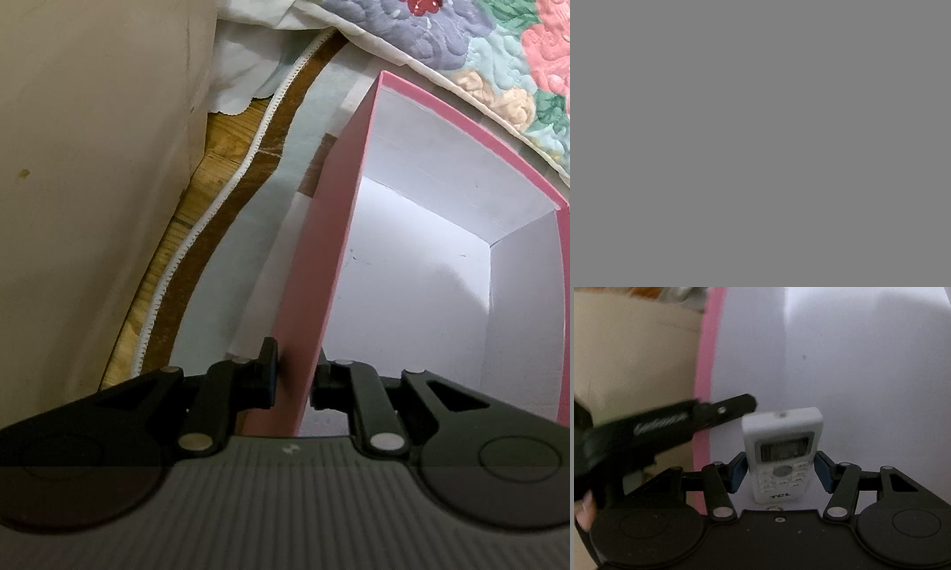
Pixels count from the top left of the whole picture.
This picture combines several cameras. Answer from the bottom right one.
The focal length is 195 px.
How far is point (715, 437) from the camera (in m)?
0.165
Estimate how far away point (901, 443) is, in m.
0.149
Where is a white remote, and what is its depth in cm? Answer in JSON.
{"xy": [781, 455], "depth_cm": 11.5}
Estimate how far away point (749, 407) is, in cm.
16.5
